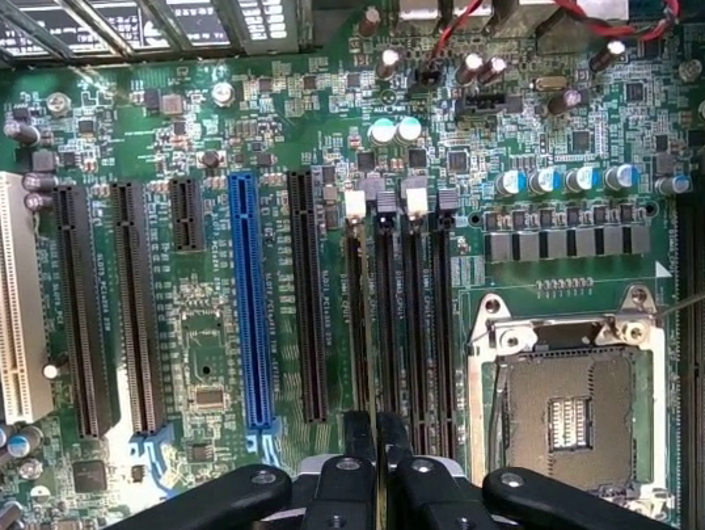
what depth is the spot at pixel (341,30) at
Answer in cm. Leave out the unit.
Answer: 18.8
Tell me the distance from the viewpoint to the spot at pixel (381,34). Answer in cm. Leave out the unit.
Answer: 18.8
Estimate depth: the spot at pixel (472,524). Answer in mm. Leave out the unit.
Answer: 87
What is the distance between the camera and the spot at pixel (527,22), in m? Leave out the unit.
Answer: 0.179
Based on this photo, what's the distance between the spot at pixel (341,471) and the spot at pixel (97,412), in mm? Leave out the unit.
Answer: 113
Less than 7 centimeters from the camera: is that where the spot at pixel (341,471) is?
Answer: no
